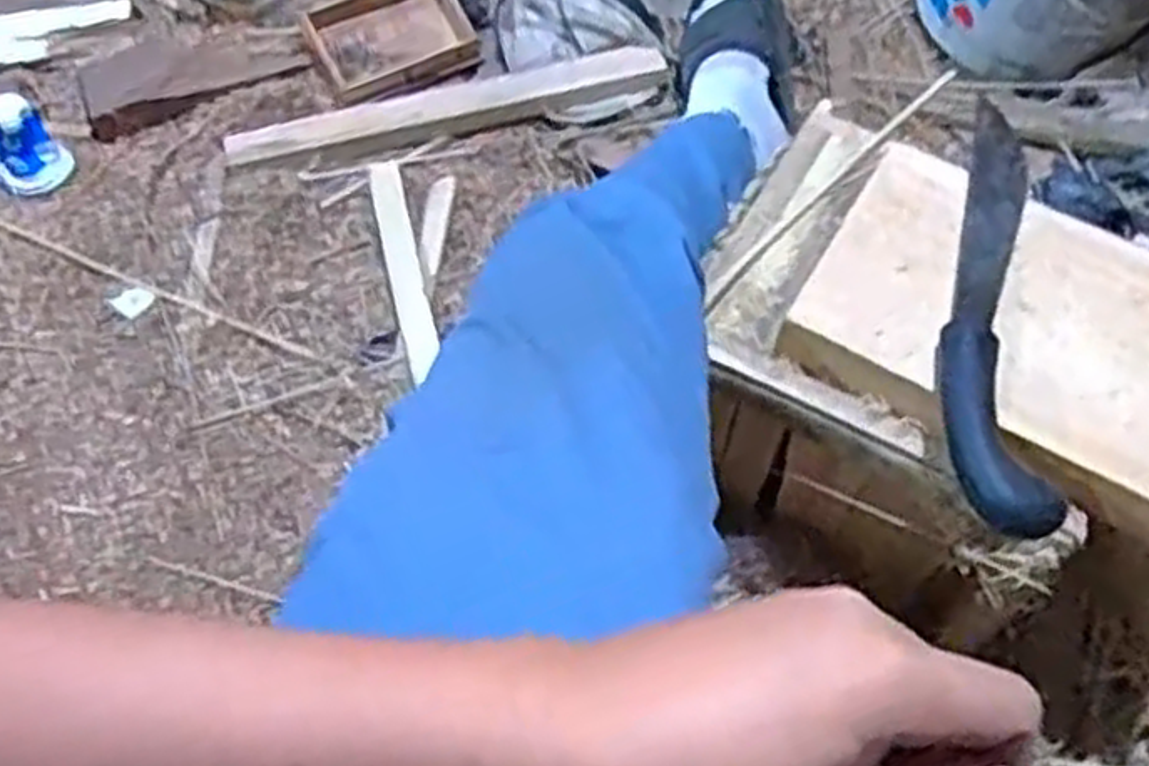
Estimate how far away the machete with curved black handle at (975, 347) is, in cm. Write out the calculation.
Edges: (983, 98), (1034, 539)
True span ≈ 28.9 cm
Apparent span = √((1034 - 983)² + (539 - 98)²) = 444 px
Focal length ≈ 1210 px
Depth = focal length × true span / apparent span = 1210 × 28.9 / 444 = 78.8 cm
